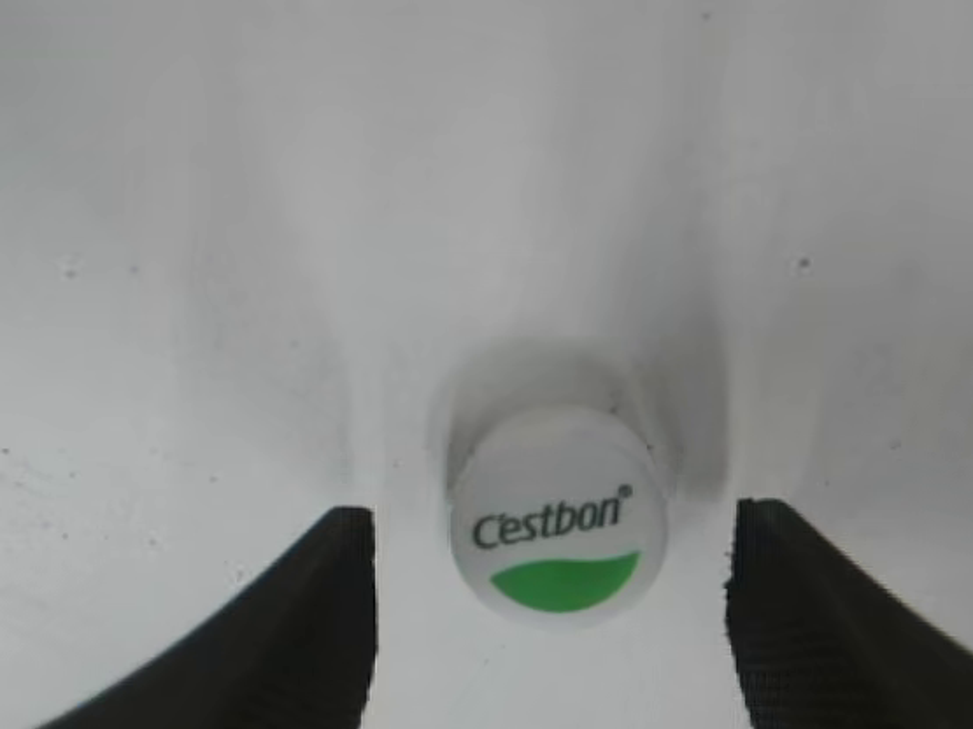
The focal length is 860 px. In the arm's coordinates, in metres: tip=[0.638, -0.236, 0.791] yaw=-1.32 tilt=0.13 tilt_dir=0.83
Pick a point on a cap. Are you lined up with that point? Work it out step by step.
Cap: pixel (556, 512)
Spot straight below the gripper: (556, 569)
Gap right in the picture: about 0.000 m
Gap up in the picture: about 0.009 m
Picture right, in the arm's axes = (cos(yaw), sin(yaw)) = (cos(-1.32), sin(-1.32)) = (0.248, -0.969)
Picture up, in the arm's axes = (-sin(yaw), cos(yaw)) = (0.969, 0.248)
Move = gap right * picture right + gap up * picture up = 0.000 * (0.248, -0.969) + 0.009 * (0.969, 0.248) = (0.009, 0.002) m
Target = tip + move = (0.638, -0.236) + (0.009, 0.002) = (0.647, -0.234) m
Distance to move = sqrt(0.009^2 + 0.002^2) = 0.009 m
Lined up (within 0.02 m)? 0.009 < 0.02, so yes
